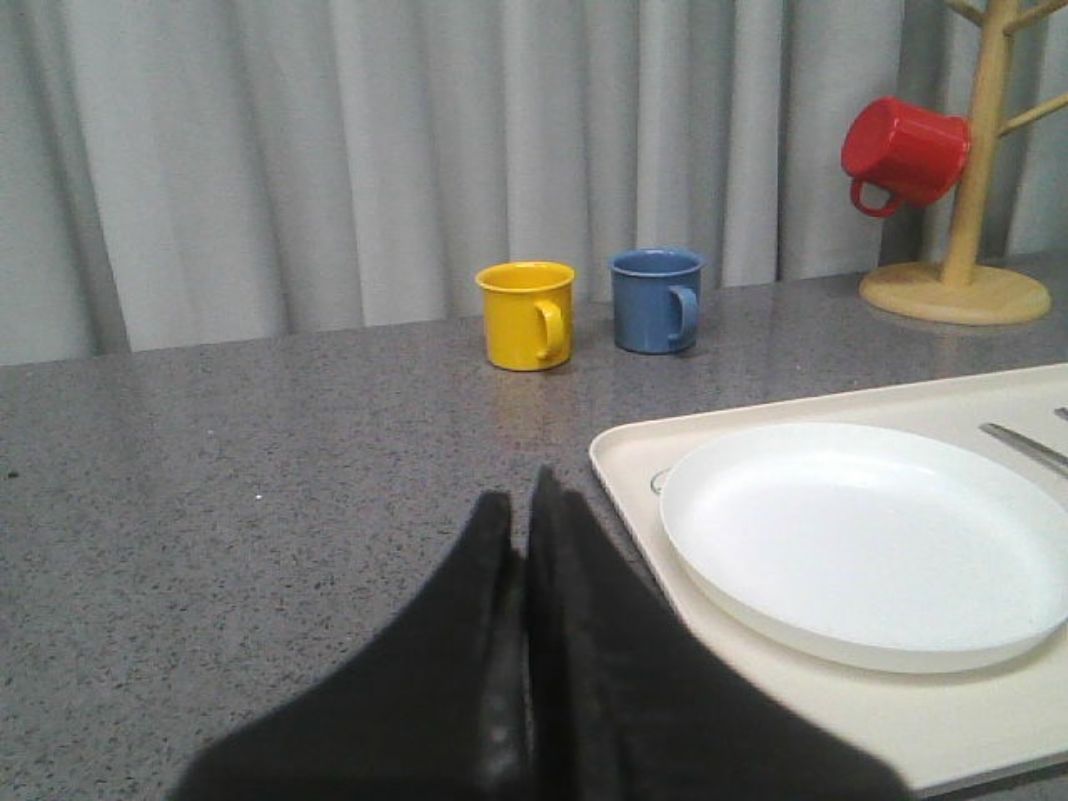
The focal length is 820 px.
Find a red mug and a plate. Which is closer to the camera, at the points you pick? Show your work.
Red mug: at (906, 149), depth ≈ 65.8 cm
Plate: at (880, 549), depth ≈ 39.6 cm
Depths: 39.6 < 65.8
Closer: plate
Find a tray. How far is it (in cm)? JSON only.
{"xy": [952, 730], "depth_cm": 29.6}
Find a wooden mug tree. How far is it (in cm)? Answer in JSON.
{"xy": [958, 291], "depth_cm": 72.8}
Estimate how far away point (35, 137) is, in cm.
64.5
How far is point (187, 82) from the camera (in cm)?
64.6
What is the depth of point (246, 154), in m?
0.68
